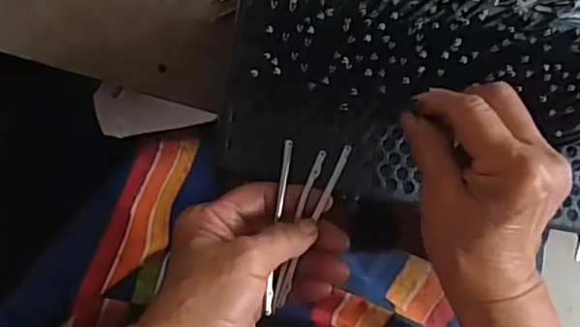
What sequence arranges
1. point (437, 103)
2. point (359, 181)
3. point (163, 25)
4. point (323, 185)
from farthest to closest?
point (163, 25)
point (359, 181)
point (323, 185)
point (437, 103)

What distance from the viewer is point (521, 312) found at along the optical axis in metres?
0.317

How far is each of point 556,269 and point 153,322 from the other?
36.99 inches

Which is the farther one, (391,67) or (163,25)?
(163,25)

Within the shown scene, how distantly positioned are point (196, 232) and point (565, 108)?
236 mm

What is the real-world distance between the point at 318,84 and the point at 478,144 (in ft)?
0.326

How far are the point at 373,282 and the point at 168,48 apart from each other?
237mm

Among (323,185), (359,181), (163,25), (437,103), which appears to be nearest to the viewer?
(437,103)

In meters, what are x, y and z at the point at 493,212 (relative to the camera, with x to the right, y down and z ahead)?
(0.102, 0.024, 0.300)

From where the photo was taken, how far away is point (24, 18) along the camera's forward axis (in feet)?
1.454

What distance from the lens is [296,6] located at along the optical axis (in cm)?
35.2

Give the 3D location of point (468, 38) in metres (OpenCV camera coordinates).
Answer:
(0.108, -0.076, 0.362)

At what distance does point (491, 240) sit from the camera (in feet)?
0.996

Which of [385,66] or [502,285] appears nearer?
[502,285]

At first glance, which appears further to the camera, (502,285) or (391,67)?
(391,67)

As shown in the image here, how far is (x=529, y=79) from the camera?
36.6 cm

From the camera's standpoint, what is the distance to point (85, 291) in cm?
42.3

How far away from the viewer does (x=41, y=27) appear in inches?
17.51

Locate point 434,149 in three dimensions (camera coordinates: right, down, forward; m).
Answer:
(0.079, -0.008, 0.329)

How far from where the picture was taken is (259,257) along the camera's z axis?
1.038 ft

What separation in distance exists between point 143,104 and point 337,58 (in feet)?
2.224

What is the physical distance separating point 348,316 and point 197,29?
0.245 meters

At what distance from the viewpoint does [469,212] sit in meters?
0.308
